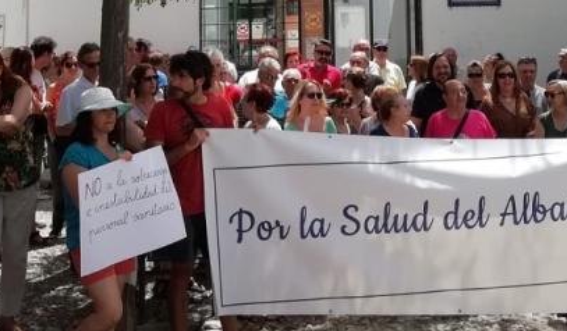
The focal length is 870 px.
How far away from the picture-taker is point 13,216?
5.47 m

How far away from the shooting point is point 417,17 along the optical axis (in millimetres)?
16524

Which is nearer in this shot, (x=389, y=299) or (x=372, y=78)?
(x=389, y=299)

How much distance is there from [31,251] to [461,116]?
14.5ft

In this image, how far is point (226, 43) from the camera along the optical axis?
16285mm

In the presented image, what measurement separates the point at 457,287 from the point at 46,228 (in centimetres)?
561

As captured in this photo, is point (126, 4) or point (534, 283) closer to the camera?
point (534, 283)

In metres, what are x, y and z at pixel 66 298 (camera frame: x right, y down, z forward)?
(-1.71, 1.04, 6.88)

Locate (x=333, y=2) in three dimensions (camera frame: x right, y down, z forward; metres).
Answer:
(0.95, -3.12, 16.51)

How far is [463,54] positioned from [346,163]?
11.6m

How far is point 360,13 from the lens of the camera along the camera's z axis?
16.6 meters

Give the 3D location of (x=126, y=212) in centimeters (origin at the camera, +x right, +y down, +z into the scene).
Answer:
(-85, 25, 471)

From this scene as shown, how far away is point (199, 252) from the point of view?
663 cm

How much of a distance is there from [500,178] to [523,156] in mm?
209

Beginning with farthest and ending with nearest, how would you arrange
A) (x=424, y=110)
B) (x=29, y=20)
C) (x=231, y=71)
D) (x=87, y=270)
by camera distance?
(x=29, y=20)
(x=231, y=71)
(x=424, y=110)
(x=87, y=270)

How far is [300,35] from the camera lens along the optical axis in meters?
16.2

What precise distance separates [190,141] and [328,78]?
4563mm

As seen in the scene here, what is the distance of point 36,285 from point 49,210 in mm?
3615

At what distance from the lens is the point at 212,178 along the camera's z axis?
17.0 feet

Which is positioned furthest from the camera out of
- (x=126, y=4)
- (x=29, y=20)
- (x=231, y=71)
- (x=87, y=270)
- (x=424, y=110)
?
(x=29, y=20)

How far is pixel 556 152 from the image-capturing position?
17.8ft

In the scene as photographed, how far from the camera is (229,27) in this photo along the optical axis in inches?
641

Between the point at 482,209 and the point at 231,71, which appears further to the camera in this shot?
the point at 231,71
